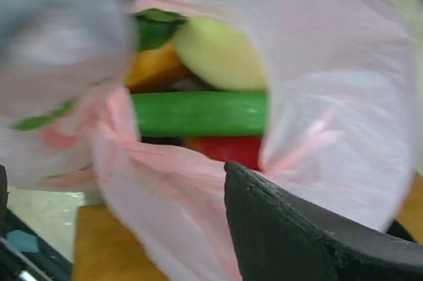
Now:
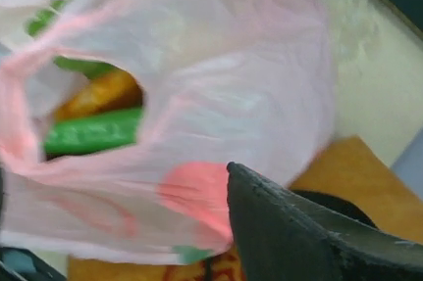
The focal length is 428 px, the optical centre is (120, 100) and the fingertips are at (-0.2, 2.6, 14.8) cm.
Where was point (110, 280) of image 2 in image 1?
[118, 273]
